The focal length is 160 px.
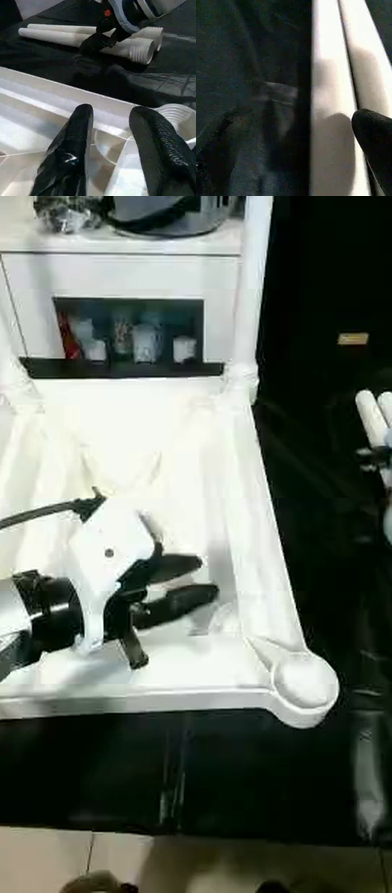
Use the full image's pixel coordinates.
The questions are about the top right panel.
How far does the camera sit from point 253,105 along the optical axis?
14.9 centimetres

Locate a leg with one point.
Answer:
[329, 102]

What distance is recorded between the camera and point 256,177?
0.125 m

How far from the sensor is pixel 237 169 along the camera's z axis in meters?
0.125

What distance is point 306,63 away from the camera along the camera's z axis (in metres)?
0.176
